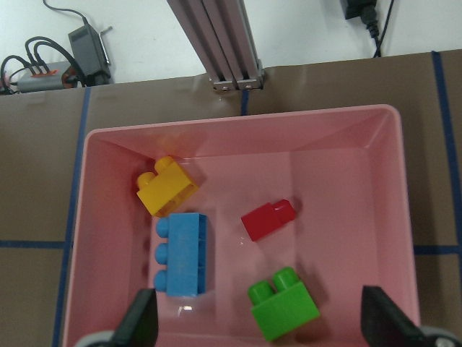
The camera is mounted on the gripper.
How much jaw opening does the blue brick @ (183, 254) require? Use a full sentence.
To fit around the blue brick @ (183, 254), the fingers should spread 2.4 inches.
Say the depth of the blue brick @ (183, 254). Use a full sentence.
The blue brick @ (183, 254) sits 15.3 inches from the camera.
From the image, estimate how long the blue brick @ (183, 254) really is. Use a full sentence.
Along its longest axis, the blue brick @ (183, 254) measures 3.7 inches.
